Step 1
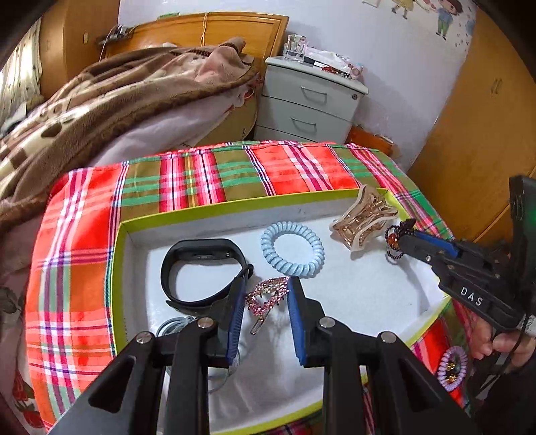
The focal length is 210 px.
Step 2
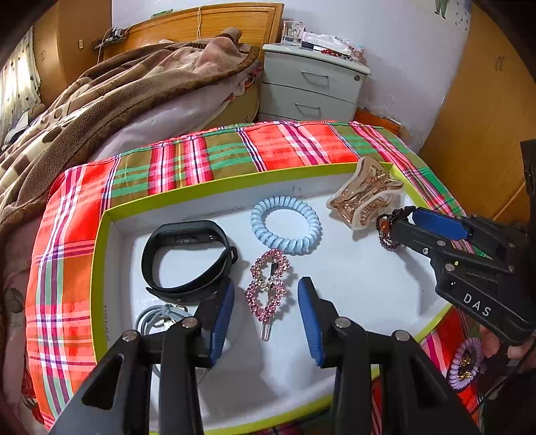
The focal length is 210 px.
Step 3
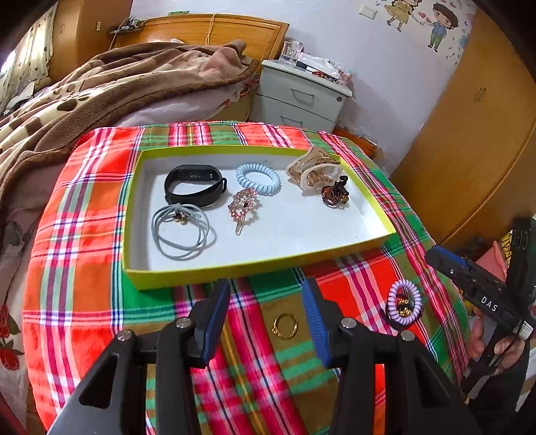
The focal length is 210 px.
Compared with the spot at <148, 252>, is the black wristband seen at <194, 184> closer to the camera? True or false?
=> false
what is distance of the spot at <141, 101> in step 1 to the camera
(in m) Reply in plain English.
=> The camera is 0.323 m from the spot at <141, 101> in step 1.
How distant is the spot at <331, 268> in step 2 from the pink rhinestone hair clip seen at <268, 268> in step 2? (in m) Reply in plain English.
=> Around 0.047 m, point to point.
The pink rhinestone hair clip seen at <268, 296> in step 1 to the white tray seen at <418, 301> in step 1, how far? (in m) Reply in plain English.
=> About 0.165 m apart.
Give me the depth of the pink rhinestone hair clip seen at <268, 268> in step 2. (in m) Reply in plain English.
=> Its depth is about 0.138 m.
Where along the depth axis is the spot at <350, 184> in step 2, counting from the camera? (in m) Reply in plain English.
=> Approximately 0.146 m.
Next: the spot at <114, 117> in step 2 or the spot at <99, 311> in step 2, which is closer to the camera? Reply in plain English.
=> The spot at <99, 311> in step 2, it seems.
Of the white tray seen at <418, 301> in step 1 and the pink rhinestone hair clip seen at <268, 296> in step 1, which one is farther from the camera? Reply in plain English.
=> It's the white tray.
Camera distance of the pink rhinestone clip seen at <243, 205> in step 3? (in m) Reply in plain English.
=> About 0.211 m from the camera.
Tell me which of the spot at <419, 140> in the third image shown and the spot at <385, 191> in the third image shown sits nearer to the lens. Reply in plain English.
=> The spot at <385, 191> in the third image shown, by the look of it.
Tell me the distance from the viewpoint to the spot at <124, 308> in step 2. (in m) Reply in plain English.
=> 0.110 m from the camera.
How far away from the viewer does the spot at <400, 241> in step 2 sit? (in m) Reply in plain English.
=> Estimated at 0.140 m.
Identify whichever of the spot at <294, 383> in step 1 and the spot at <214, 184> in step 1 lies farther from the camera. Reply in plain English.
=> The spot at <214, 184> in step 1, by depth.
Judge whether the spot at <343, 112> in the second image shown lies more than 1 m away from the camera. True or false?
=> false
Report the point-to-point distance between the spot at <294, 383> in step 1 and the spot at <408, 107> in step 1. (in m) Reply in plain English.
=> They're about 1.401 m apart.
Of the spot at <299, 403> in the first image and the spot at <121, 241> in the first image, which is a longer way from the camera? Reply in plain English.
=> I'd go with the spot at <121, 241> in the first image.
